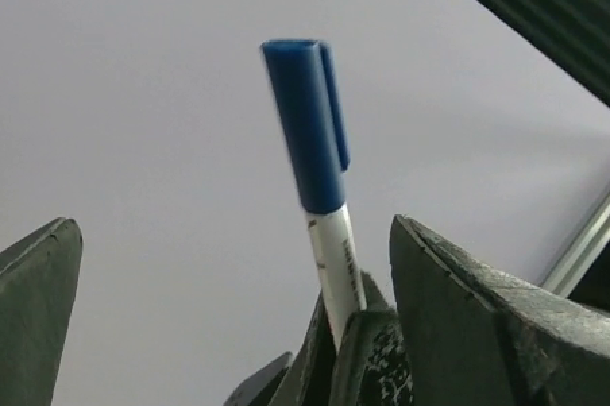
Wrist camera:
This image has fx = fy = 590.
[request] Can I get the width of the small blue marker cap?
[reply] 1.4 cm
